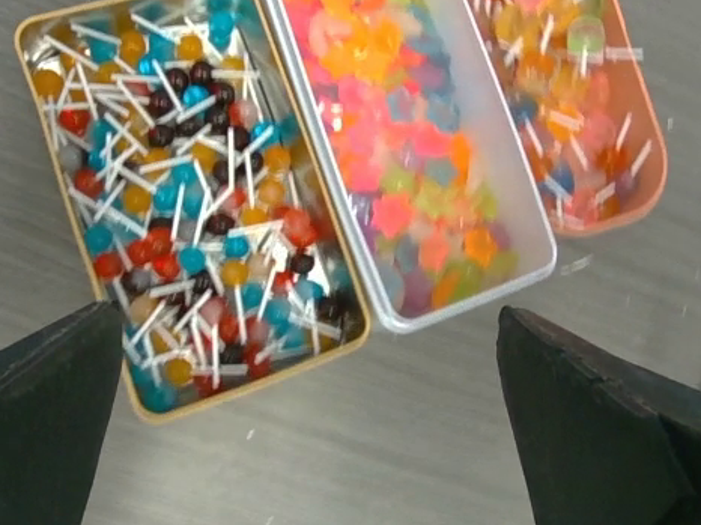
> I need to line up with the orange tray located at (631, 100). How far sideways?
Around 7.4 inches right.
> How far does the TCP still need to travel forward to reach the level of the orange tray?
Estimated 9.0 inches.
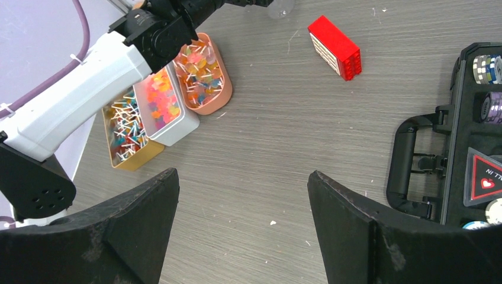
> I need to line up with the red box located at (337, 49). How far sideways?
Around 5.6 inches right.
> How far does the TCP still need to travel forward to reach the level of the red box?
Estimated 11.3 inches.
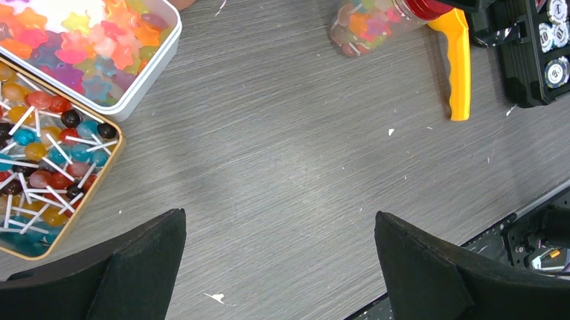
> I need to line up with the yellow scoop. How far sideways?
Around 7.9 inches right.
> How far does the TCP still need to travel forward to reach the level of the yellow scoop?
Estimated 12.0 inches.
